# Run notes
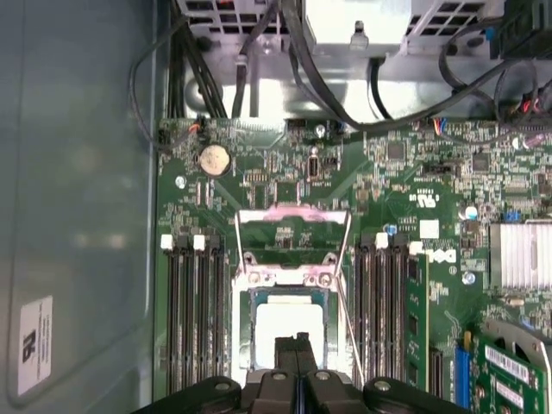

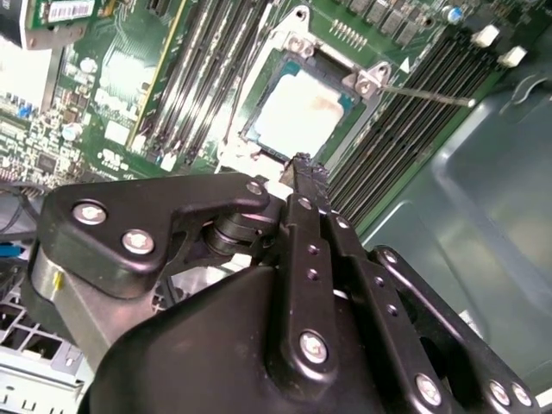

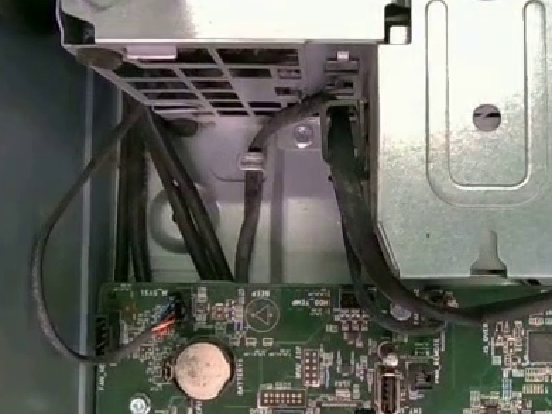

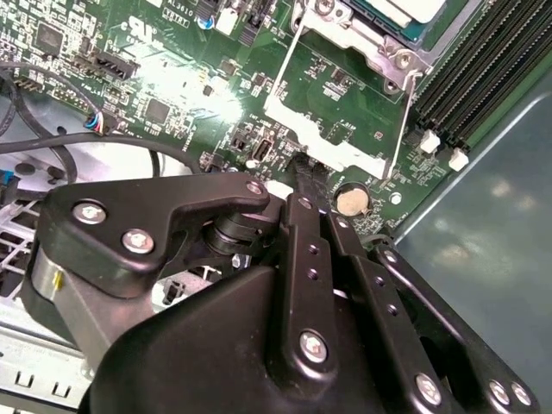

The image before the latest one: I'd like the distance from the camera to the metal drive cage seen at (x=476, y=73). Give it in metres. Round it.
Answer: 0.12
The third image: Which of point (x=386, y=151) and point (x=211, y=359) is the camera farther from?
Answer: point (x=211, y=359)
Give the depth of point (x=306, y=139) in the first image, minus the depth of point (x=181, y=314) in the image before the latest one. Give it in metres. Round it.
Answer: 0.04
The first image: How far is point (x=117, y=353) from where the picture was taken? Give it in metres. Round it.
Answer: 0.18
